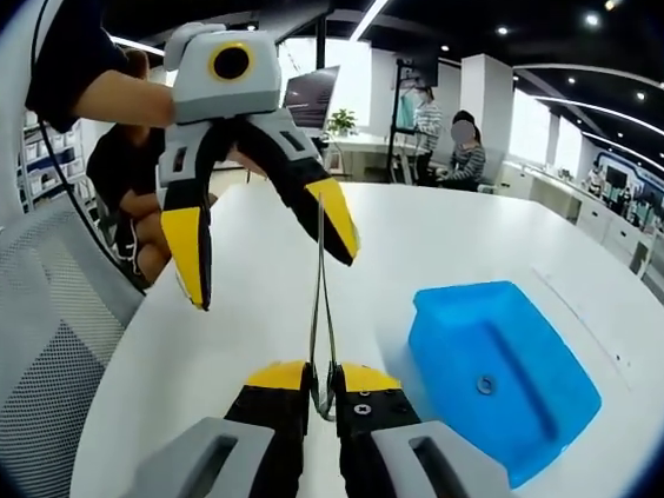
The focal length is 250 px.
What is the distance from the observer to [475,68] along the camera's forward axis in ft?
8.88

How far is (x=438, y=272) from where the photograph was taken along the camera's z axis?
308 millimetres

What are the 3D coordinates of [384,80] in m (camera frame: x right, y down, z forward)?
(0.917, -2.887, 3.492)

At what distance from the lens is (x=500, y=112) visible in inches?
112.66

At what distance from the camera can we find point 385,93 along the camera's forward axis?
11.811ft

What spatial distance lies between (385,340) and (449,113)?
469.1 cm

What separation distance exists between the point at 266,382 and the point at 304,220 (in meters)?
0.09

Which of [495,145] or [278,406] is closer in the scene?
[278,406]

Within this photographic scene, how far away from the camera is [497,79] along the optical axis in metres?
2.58

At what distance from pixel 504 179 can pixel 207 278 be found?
3556 millimetres

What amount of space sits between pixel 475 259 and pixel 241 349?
13.53 inches

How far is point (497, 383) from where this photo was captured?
0.16 meters

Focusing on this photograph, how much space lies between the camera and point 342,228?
123 mm

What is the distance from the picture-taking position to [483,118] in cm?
292.1

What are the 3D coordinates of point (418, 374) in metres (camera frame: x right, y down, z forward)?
(0.071, 0.103, 0.176)

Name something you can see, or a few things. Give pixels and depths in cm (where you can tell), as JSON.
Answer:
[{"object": "mesh chair", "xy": [30, 353]}, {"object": "blue container", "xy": [500, 370], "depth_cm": 16.7}]

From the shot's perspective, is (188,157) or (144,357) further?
(144,357)

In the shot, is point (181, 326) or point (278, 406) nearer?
point (278, 406)
